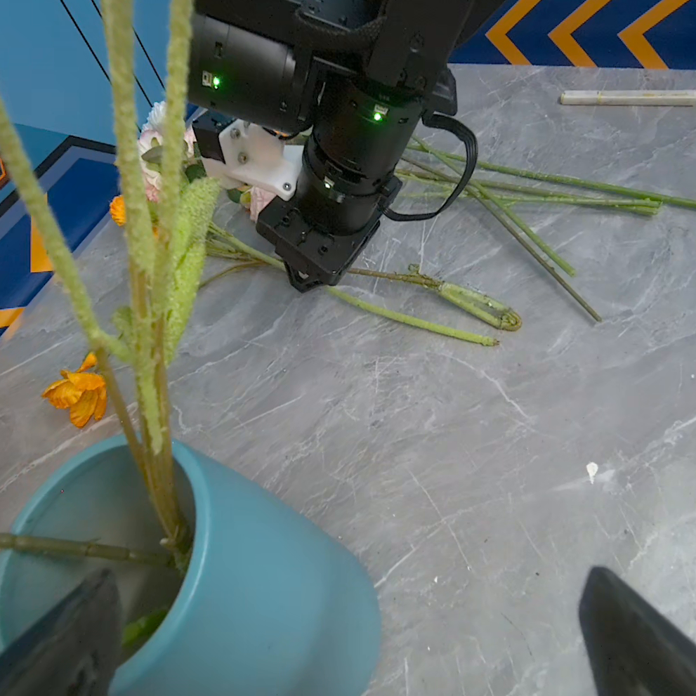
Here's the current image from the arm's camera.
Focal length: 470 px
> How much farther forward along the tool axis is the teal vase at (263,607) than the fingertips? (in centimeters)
4.0
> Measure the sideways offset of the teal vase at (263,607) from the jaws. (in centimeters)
left by 2.8
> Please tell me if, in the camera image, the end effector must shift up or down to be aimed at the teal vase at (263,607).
down
